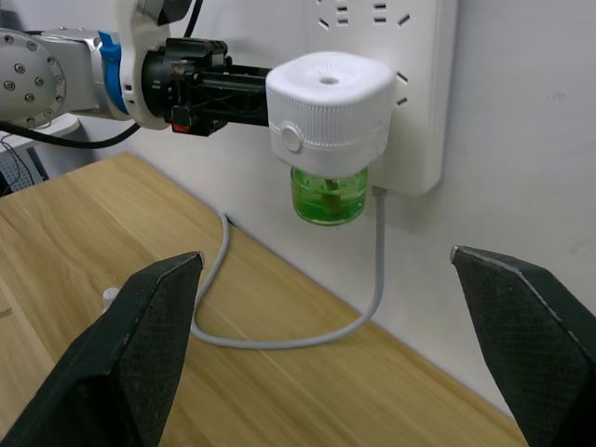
Which one is closer up, the spot at pixel (115, 219) or the spot at pixel (244, 85)?
the spot at pixel (244, 85)

Report the depth value at the spot at pixel (73, 203). In inches, please. Round it. Write numbers in words.
twenty-one inches

hey which is further back, the spot at pixel (373, 117) or the spot at pixel (228, 236)
the spot at pixel (228, 236)

i need the depth for the spot at pixel (431, 161)
In inches, please. Round it. Write numbers in words.
eight inches

Estimate the distance that separates the spot at pixel (115, 219) and the spot at pixel (228, 236). In inches, please. Round it. Write numbers in words.
seven inches

What is the direct line distance between the spot at pixel (244, 85) and the spot at pixel (134, 228) in inches? Round it. Write numbers in words.
fourteen inches

